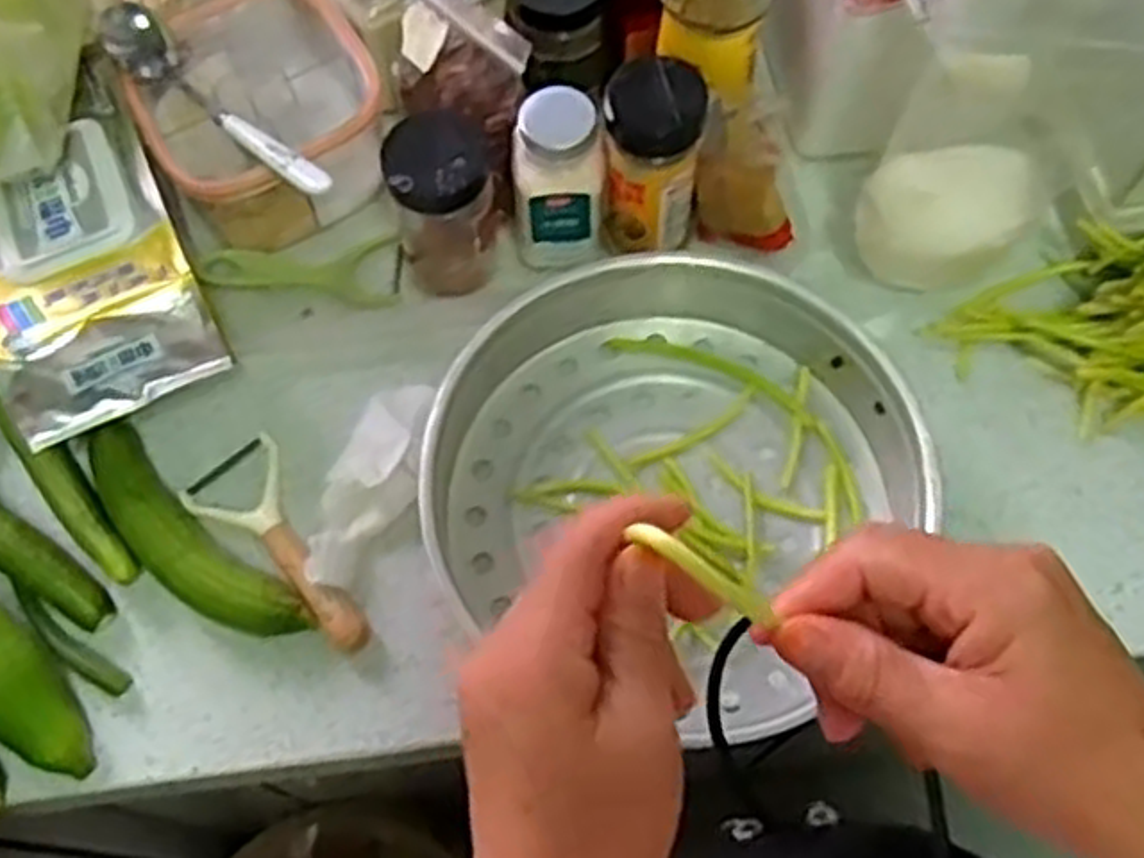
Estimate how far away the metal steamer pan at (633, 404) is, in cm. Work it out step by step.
Edges: (418, 496), (943, 496)
True span ≈ 27.7 cm
Span in the image = 943 - 418 = 525 px
Focal length ≈ 1140 px
Depth = focal length · true span / span in the image = 1140 · 27.7 / 525 = 60.1 cm
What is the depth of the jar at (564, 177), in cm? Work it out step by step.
Edges: (558, 85), (558, 268)
True span ≈ 10.4 cm
Span in the image = 268 - 85 = 183 px
Depth = focal length · true span / span in the image = 1140 · 10.4 / 183 = 64.8 cm
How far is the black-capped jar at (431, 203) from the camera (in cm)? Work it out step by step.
Edges: (425, 111), (464, 295)
True span ≈ 10.8 cm
Span in the image = √((464 - 425)² + (295 - 111)²) = 188 px
Depth = focal length · true span / span in the image = 1140 · 10.8 / 188 = 65.5 cm
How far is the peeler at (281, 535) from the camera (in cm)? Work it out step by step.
Edges: (180, 493), (367, 642)
True span ≈ 13.1 cm
Span in the image = √((367 - 180)² + (642 - 493)²) = 239 px
Depth = focal length · true span / span in the image = 1140 · 13.1 / 239 = 62.5 cm
